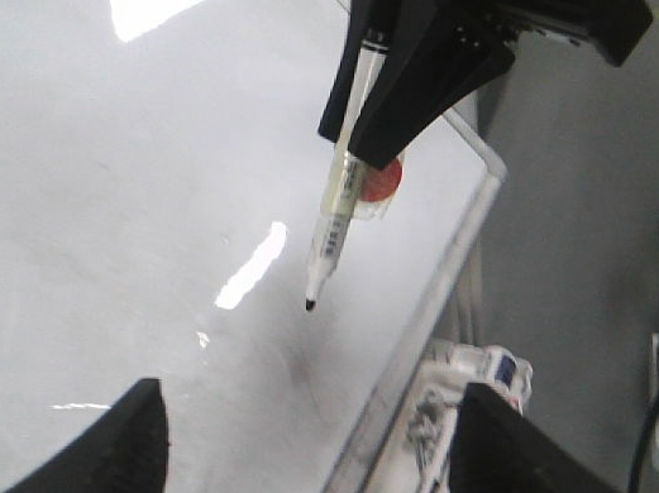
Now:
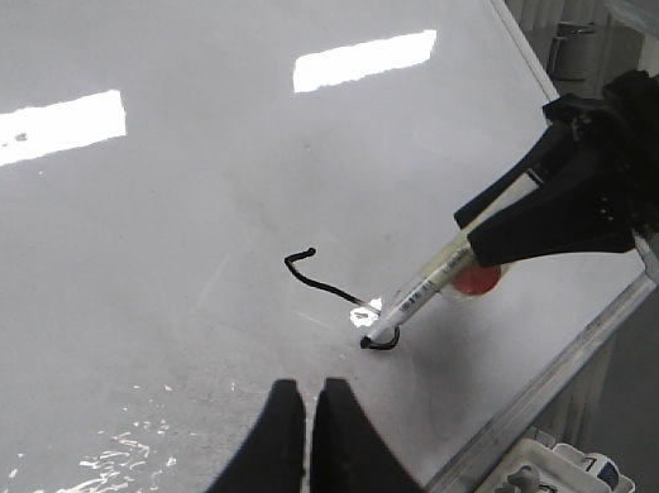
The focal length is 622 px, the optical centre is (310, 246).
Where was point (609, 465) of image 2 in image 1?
[504, 359]
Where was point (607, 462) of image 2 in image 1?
[502, 354]
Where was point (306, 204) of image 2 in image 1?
[124, 235]
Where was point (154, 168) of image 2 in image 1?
out of view
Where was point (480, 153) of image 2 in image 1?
[301, 112]
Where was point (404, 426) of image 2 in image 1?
[291, 429]
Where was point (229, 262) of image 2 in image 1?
[48, 336]
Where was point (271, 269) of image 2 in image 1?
[103, 324]
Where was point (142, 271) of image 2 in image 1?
out of view
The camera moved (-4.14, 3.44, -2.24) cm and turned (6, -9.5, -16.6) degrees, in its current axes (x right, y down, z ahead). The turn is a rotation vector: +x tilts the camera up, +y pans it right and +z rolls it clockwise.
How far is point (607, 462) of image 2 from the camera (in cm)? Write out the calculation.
Match in image 1: (502, 354)
Lens distortion: small
Corrected for the turn = (502, 354) rotated by (-6, 9.5, 16.6) degrees = (575, 503)
Disparity in y = 503 − 462 = 41 px
Pixels from centre = 503 − 246 = 257 px
Depth = (focal length × move down − pixels from centre × move ahead) / disparity = (622 × 3.44 − 257 × (-2.24)) / 41 = (2139.68 − (-575.68)) / 41 = 2715.36 / 41 = 66.2 cm
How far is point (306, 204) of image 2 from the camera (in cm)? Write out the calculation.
Match in image 1: (124, 235)
Lens distortion: small
Corrected for the turn = (124, 235) rotated by (-6, 9.5, 16.6) degrees = (232, 262)
Disparity in x = 232 − 306 = -74 px
Pixels from centre = 232 − 310 = -78 px
Depth = (focal length × move right − pixels from centre × move ahead) / disparity = (622 × (-4.14) − (-78) × (-2.24)) / (-74) = (-2575.08 − 174.72) / (-74) = -2749.8 / (-74) = 37.2 cm
